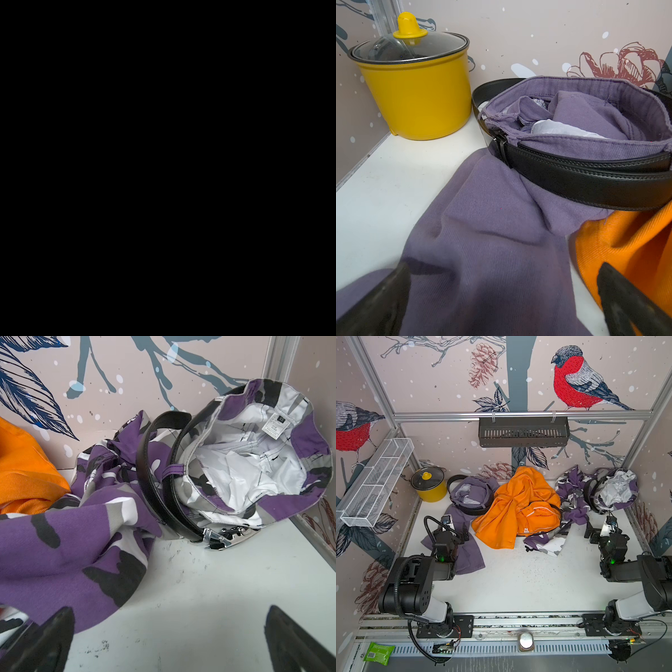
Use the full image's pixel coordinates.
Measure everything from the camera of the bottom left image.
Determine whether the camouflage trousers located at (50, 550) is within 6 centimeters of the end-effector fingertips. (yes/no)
No.
